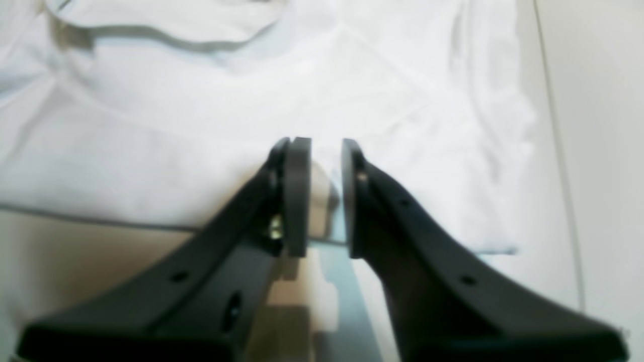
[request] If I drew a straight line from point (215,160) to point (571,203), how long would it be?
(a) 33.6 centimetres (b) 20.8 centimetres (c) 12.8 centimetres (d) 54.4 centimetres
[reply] b
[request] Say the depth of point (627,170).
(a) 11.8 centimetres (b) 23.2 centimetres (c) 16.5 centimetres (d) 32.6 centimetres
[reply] c
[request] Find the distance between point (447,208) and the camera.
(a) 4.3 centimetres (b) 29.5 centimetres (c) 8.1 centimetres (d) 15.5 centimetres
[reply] d
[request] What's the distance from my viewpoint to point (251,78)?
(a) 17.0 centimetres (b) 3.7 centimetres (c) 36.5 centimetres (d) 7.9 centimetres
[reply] a
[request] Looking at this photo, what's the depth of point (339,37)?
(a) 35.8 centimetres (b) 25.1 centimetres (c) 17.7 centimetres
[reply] c
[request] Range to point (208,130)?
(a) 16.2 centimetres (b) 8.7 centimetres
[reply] a
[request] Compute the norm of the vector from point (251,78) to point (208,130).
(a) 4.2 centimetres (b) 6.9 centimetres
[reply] a
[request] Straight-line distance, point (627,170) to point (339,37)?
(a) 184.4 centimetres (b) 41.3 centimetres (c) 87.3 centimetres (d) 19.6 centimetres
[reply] d
